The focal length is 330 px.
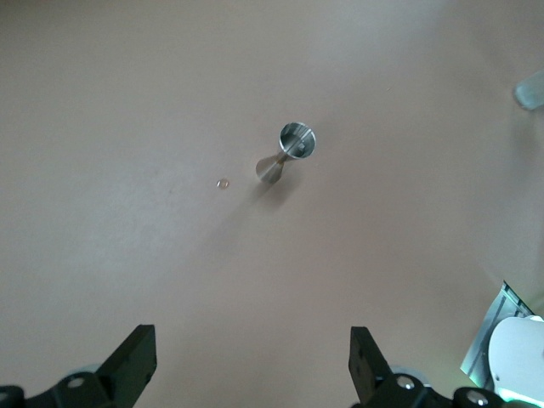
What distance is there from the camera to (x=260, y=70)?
539 millimetres

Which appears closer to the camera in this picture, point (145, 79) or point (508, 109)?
point (145, 79)

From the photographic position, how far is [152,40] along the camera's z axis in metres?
0.49

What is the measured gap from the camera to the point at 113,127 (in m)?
0.44

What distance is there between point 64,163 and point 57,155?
13 mm

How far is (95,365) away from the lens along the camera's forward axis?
0.37 m

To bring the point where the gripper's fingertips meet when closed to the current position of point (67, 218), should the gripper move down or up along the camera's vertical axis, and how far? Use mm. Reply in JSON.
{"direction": "up", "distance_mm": 49}

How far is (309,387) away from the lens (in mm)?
450

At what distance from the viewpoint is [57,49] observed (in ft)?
1.44

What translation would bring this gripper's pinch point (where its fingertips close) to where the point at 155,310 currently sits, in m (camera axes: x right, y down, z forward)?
(-0.138, 0.066, 0.244)

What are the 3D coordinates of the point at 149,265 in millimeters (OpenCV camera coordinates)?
(-160, 73, 417)

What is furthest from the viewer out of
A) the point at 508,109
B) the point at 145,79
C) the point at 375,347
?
the point at 508,109

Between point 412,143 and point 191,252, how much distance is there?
0.45 meters

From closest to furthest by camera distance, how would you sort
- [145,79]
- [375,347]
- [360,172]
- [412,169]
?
[375,347] → [145,79] → [360,172] → [412,169]

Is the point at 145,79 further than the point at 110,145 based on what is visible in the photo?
Yes

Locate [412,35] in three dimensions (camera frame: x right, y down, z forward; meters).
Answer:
(0.287, -0.361, 0.682)

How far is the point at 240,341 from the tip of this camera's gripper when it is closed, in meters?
0.29

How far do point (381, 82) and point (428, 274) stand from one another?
1.189 feet

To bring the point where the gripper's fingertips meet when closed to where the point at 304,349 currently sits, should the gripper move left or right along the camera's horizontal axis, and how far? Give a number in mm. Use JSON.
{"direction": "right", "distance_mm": 52}

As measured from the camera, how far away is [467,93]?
0.70m

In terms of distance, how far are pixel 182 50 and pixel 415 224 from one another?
477mm

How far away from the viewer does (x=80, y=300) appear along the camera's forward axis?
1.258 ft

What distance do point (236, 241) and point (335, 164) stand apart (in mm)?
211

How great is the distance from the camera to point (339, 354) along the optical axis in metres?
0.47

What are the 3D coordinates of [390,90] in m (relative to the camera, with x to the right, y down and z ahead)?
(0.220, -0.224, 0.625)

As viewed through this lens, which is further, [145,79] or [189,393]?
[145,79]

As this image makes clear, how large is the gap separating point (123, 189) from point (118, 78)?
0.16 m
